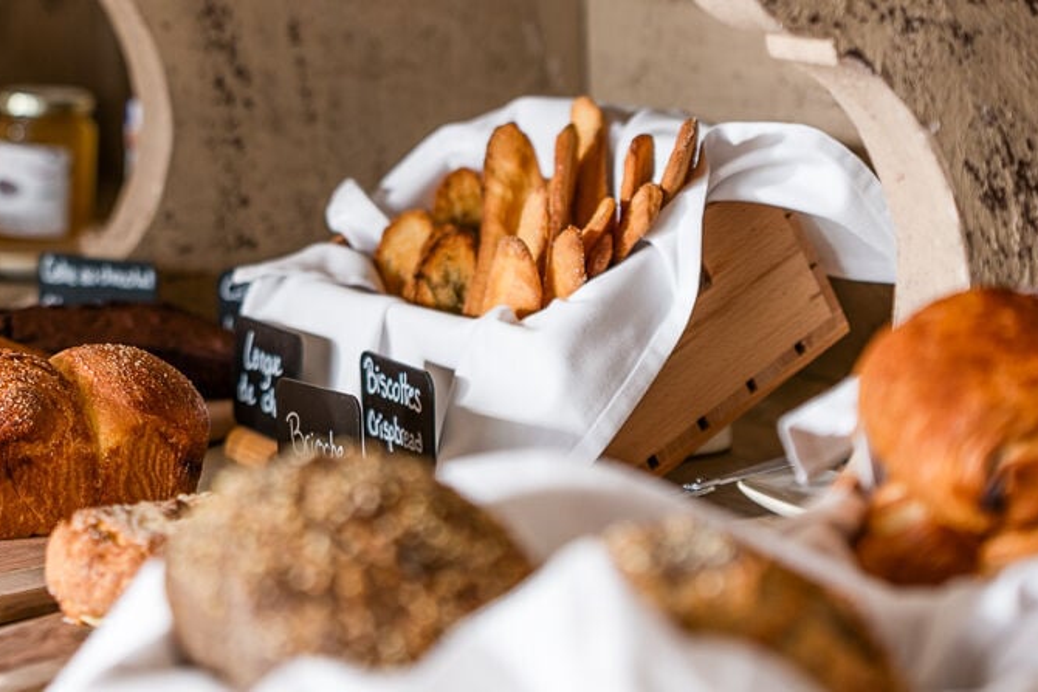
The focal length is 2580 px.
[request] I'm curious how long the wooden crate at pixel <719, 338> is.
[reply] 0.32m.
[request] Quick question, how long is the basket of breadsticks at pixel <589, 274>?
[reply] 0.34m.
